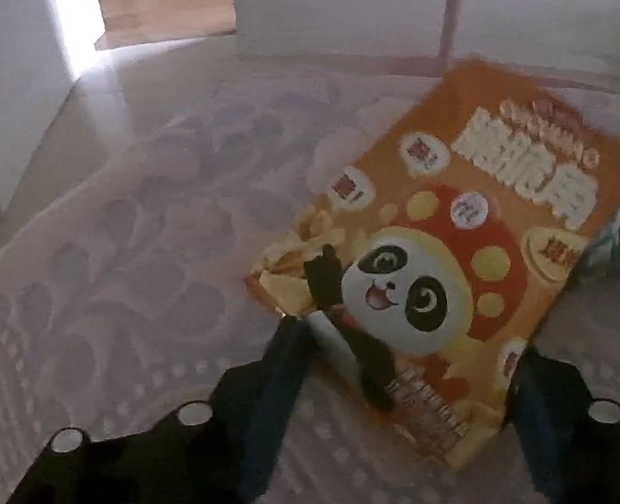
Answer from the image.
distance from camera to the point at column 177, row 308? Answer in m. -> roughly 0.146 metres
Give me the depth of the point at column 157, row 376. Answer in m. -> roughly 0.132 metres
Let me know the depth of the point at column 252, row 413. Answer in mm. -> roughly 85 millimetres
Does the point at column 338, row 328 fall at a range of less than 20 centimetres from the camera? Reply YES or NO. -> YES
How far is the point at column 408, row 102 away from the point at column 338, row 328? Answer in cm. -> roughly 12.2 centimetres
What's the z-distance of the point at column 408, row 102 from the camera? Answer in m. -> roughly 0.195 metres
